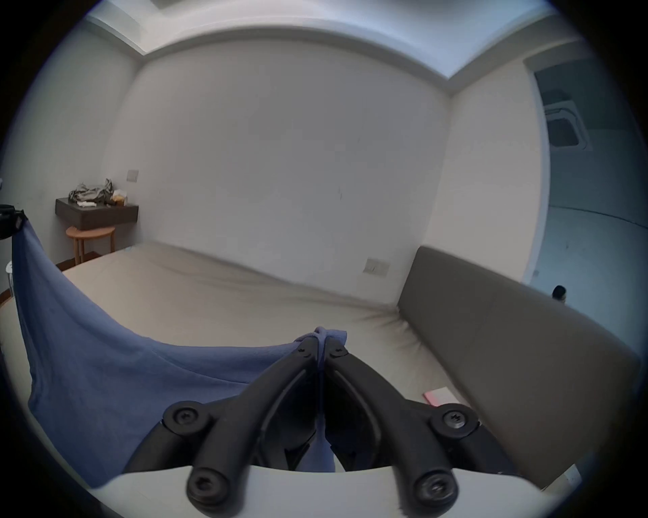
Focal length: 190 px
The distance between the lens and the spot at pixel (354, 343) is 81.1 centimeters.
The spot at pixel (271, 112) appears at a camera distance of 101.2 centimeters.
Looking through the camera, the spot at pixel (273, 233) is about 121.6 centimeters away.
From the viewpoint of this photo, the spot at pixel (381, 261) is 130.9 centimeters away.
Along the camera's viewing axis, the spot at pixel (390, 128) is 108.5 centimeters out.
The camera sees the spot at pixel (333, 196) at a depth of 118.6 centimeters.
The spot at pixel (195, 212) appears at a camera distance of 113.9 centimeters.
